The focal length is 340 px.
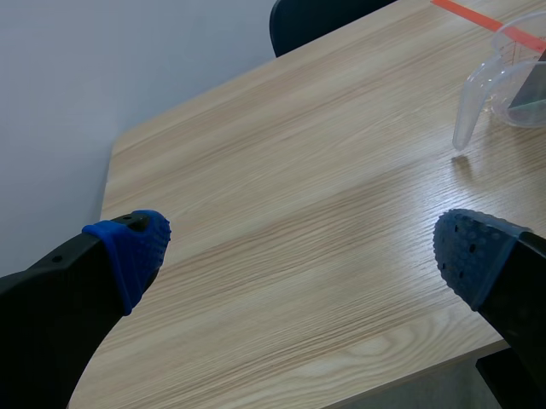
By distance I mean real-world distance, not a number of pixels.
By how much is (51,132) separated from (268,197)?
408 millimetres

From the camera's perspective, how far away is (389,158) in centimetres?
39.3

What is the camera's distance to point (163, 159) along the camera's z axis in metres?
0.560

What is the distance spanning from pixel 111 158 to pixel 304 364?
0.530 meters

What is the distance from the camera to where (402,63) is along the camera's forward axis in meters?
0.500

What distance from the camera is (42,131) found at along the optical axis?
0.546 m

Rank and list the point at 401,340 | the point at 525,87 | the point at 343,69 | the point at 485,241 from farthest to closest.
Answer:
the point at 343,69 → the point at 525,87 → the point at 401,340 → the point at 485,241

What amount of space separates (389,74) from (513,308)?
0.486 m

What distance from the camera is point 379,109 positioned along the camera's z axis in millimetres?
454

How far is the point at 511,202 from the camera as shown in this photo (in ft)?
1.013

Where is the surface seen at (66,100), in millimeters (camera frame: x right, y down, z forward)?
(-364, -192, 575)

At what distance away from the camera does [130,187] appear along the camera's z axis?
1.770ft

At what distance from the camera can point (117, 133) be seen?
2.185ft

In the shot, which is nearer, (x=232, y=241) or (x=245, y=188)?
(x=232, y=241)

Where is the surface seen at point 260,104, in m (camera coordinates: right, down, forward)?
(-0.026, -0.181, 0.564)

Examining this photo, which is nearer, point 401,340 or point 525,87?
point 401,340

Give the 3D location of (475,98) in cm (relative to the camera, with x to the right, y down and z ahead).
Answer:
(19.2, -10.9, 32.0)

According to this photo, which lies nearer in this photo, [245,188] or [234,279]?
[234,279]

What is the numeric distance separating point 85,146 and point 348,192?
0.498 m

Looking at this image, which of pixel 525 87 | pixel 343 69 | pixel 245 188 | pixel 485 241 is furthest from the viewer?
pixel 343 69

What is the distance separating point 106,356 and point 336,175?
0.327 meters

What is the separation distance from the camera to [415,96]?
445mm

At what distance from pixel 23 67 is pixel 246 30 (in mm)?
411
